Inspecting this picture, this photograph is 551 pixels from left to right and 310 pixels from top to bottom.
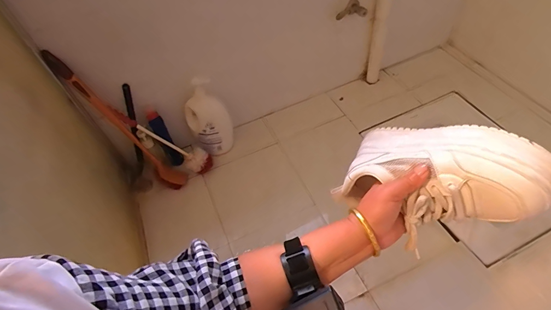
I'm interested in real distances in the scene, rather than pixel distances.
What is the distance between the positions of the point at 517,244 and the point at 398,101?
62.6 centimetres

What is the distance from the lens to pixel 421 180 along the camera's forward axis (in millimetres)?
377

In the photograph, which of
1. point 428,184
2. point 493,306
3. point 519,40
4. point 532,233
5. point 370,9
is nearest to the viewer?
point 428,184

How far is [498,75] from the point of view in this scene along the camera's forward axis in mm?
1385

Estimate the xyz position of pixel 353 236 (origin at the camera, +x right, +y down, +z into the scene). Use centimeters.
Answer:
(9.2, 9.5, 38.1)

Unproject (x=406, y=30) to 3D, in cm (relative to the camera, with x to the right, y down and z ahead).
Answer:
(54.5, -51.8, 134.9)

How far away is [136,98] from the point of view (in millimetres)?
1139

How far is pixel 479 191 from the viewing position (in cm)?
35.7

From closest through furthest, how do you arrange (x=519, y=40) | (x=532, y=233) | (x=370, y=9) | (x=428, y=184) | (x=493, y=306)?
(x=428, y=184) → (x=493, y=306) → (x=532, y=233) → (x=370, y=9) → (x=519, y=40)

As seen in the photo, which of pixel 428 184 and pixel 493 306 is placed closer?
pixel 428 184

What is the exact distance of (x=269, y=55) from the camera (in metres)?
1.113

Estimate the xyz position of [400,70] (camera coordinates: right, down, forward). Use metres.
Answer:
(0.552, -0.374, 1.429)

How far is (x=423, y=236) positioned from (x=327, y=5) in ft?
2.634

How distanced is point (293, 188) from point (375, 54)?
2.171ft

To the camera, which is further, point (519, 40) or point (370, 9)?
point (519, 40)

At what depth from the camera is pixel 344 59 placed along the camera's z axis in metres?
1.293

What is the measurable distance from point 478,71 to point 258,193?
1.093 metres

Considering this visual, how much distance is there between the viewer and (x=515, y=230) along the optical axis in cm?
94.2

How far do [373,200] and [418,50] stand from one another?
1248 millimetres

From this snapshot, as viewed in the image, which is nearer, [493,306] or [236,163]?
[493,306]

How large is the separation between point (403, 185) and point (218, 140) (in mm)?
872

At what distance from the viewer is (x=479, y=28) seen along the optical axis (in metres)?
1.321

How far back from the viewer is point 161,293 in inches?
12.21
